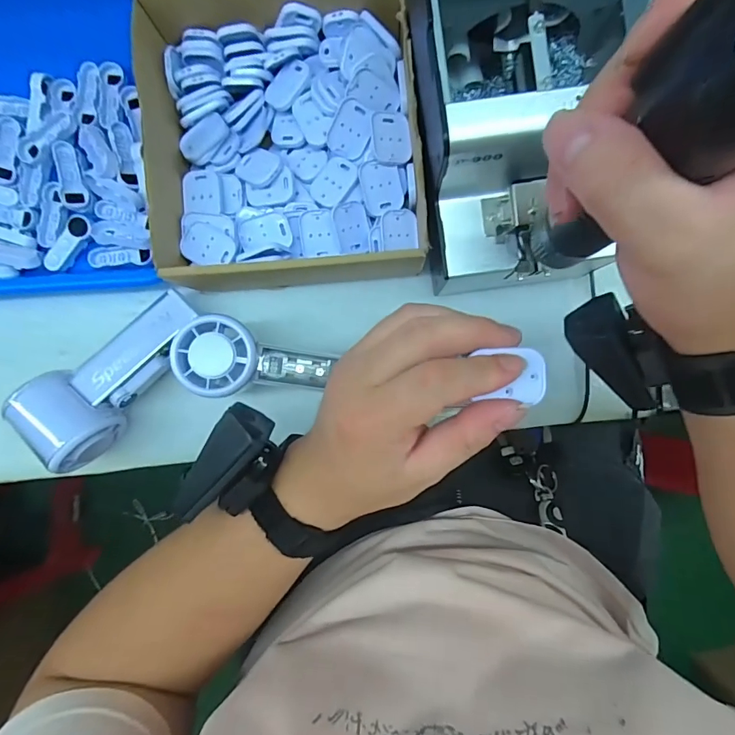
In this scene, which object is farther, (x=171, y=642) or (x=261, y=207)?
(x=261, y=207)

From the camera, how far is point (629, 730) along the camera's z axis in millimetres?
197

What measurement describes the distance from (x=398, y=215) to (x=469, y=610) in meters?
0.279

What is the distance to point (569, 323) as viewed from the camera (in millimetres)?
237

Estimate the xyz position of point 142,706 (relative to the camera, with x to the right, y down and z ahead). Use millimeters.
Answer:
(-130, 198, 269)

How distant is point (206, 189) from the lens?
0.351 m

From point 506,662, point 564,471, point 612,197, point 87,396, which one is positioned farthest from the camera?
point 564,471

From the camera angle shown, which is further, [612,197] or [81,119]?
[81,119]

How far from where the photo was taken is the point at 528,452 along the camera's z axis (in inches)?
19.16

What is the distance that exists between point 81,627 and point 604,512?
1.516 ft

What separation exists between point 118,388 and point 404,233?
0.799ft

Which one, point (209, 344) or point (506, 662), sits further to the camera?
point (209, 344)

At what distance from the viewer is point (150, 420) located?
38.2 centimetres

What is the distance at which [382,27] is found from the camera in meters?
0.325

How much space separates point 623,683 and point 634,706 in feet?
0.045

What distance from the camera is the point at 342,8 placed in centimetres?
32.6

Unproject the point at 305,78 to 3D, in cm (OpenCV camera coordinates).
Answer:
(-4.6, -21.8, 34.2)

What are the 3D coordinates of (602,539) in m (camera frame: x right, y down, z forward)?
(0.241, 0.175, 0.443)

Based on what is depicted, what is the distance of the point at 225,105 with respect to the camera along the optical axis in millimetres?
354

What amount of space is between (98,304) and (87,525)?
939mm

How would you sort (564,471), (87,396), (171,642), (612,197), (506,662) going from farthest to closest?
1. (564,471)
2. (87,396)
3. (171,642)
4. (506,662)
5. (612,197)

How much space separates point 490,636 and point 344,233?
0.949 feet

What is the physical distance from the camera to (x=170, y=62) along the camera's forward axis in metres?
0.339
